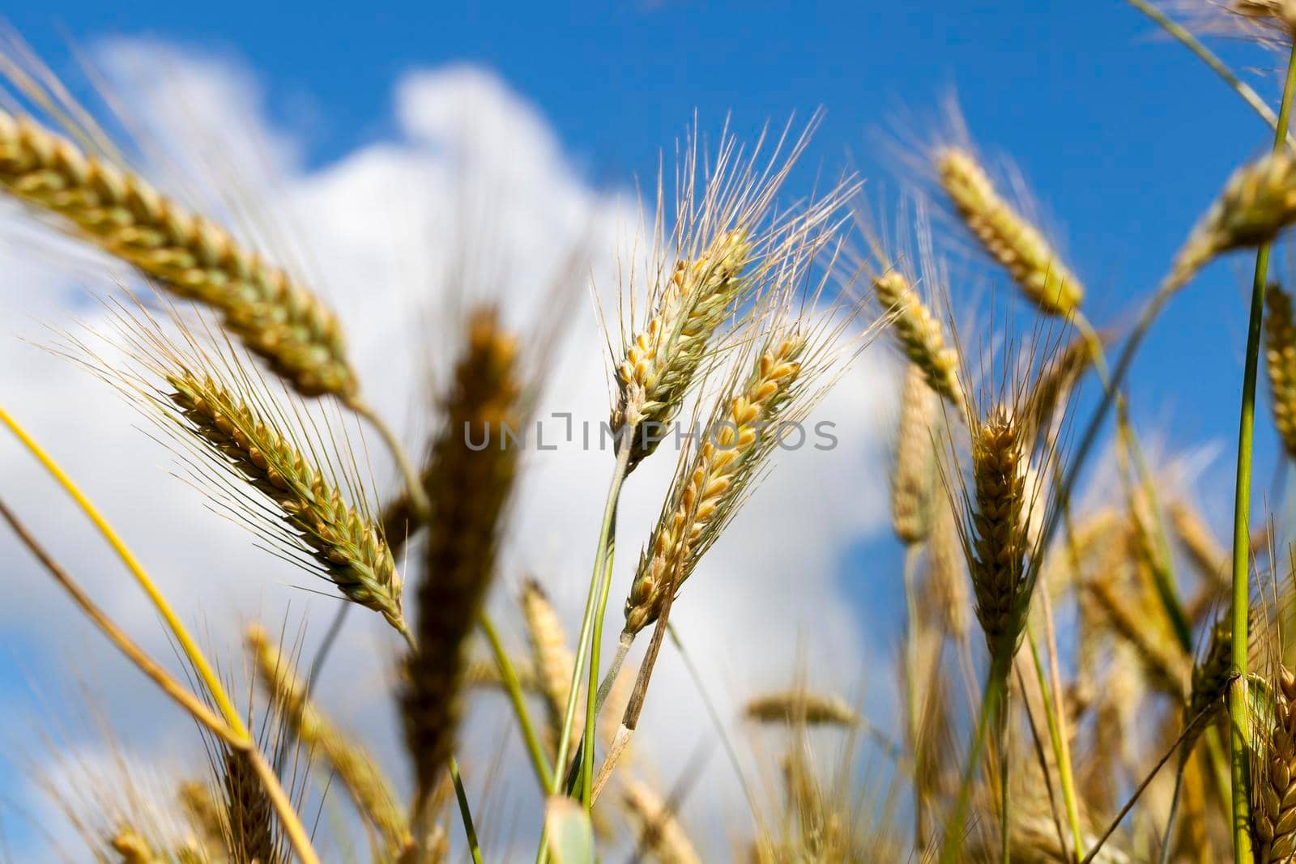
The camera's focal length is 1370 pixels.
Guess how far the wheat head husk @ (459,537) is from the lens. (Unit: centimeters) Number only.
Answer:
23.5
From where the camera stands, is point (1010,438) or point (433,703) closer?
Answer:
point (433,703)
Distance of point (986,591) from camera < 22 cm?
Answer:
no
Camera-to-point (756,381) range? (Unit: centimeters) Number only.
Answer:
33.6
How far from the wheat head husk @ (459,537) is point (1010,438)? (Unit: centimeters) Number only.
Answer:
15.8
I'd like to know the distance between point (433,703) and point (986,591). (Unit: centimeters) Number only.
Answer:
14.3
